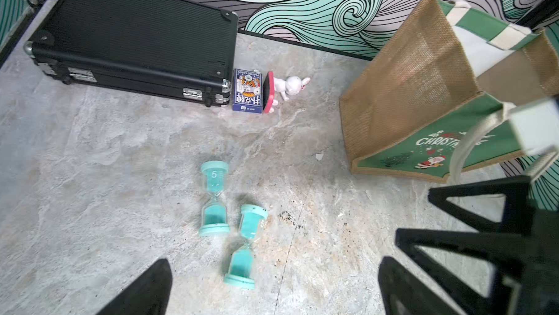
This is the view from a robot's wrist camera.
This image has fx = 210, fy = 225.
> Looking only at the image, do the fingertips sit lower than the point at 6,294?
Nope.
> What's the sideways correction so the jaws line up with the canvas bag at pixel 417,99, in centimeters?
21.3cm to the right, more or less.
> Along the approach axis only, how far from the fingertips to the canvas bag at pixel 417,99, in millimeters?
Roughly 241mm.
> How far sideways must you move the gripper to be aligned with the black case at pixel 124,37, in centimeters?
25.2cm to the left.
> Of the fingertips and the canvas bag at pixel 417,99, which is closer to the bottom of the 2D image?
The fingertips are nearer the bottom of the 2D image than the canvas bag at pixel 417,99.
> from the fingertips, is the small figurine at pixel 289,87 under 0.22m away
Nope
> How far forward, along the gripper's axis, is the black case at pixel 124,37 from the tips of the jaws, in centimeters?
The black case at pixel 124,37: 33.0cm.
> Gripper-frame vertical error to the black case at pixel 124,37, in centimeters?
Move the gripper 8.4cm up.
